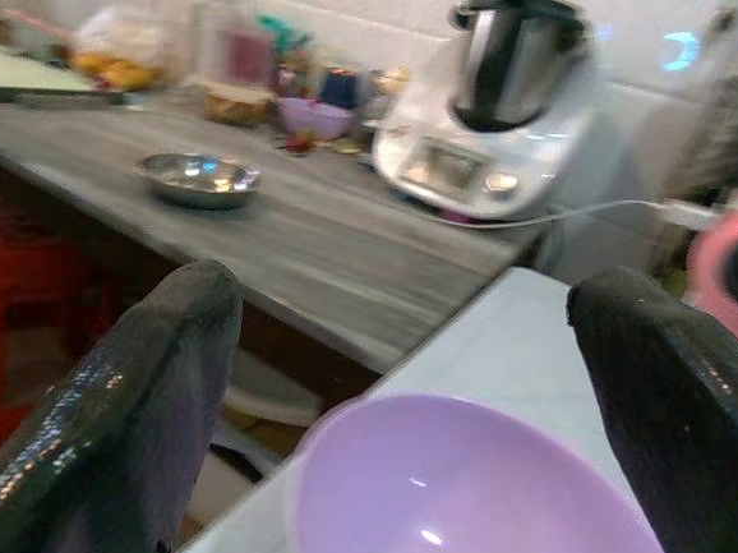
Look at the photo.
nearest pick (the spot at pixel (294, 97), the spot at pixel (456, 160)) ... the spot at pixel (456, 160)
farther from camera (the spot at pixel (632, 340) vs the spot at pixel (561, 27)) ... the spot at pixel (561, 27)
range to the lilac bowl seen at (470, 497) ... 258mm
